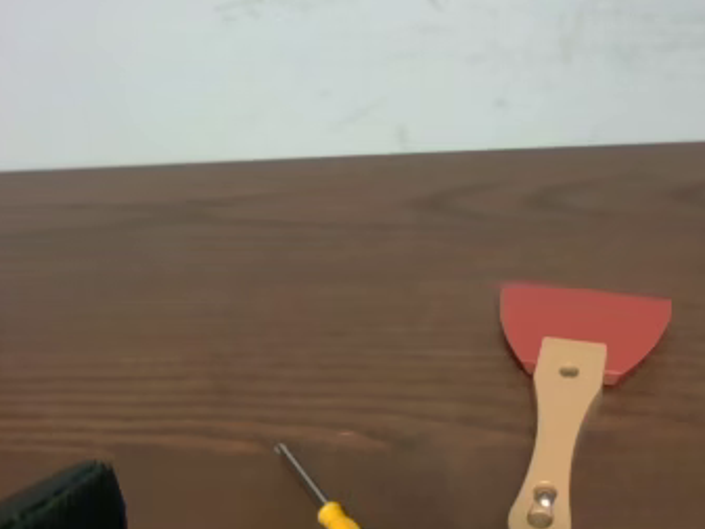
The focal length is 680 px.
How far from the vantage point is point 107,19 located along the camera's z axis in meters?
0.609

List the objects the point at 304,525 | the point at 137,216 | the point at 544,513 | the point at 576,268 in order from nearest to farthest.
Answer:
1. the point at 544,513
2. the point at 304,525
3. the point at 576,268
4. the point at 137,216

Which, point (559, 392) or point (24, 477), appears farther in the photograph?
point (24, 477)

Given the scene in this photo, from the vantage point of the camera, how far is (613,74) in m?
0.552

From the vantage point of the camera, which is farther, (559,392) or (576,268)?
(576,268)

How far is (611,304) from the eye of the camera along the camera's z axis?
1.205 feet

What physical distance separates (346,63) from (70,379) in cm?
33.5

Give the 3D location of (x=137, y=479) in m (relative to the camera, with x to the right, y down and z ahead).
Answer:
(-0.098, 0.100, 0.333)

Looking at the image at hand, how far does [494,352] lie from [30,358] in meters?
0.273

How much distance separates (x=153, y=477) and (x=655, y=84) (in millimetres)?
484

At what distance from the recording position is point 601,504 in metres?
0.275

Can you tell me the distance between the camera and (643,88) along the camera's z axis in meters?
0.553

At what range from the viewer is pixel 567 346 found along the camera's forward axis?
338mm

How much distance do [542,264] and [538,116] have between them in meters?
0.198

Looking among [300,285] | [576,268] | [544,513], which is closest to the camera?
[544,513]

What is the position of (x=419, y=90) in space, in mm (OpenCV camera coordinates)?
(60, -151, 590)

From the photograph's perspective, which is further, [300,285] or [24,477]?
[300,285]

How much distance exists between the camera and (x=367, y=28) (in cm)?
57.1

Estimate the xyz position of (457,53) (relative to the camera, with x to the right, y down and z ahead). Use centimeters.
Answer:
(9.0, -17.9, 56.8)

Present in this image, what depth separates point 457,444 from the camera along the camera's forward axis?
0.319 metres

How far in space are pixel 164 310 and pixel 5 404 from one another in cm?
10.0

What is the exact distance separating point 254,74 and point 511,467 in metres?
0.431

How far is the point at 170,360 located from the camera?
40.9 centimetres
